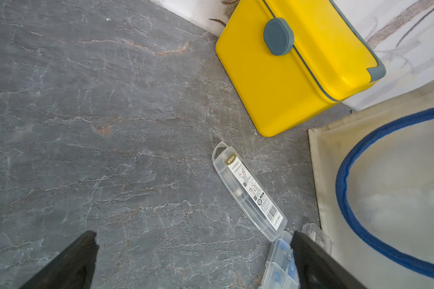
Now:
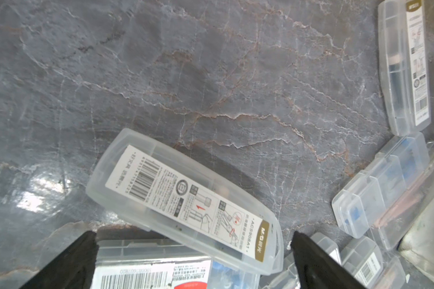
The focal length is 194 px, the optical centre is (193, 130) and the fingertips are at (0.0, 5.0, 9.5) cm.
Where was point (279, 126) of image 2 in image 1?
out of view
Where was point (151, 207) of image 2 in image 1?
out of view
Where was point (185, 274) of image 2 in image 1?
out of view
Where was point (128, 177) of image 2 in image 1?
out of view
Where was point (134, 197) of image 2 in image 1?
out of view
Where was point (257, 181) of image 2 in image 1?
out of view
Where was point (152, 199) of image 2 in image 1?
out of view
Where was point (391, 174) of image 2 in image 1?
[280, 279]
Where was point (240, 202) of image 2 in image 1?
out of view
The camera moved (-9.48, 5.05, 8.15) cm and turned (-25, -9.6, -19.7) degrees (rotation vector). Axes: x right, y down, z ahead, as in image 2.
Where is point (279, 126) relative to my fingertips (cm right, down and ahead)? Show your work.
In image 1: out of view, so can't triangulate
Depth by eye: about 16.1 cm
Right of the camera = (x - centre x) * depth / focal length = (279 - 193) * 16.1 / 194 = 7.1 cm
Down from the camera = (y - centre y) * depth / focal length = (126 - 130) * 16.1 / 194 = -0.3 cm
Offset = (right, down, depth) - fingertips = (7.1, -0.3, 16.1) - (0.0, 5.0, 9.5) = (7.1, -5.3, 6.6) cm
Between the fingers? no
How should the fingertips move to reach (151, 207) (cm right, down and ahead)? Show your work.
In image 1: out of view, so can't triangulate
Depth by eye: about 10.4 cm
Right of the camera: about -2.3 cm
Down from the camera: about 3.8 cm
Offset = (right, down, depth) - fingertips = (-2.3, 3.8, 10.4) - (0.0, 5.0, 9.5) = (-2.3, -1.2, 0.9) cm
Between the fingers? maybe
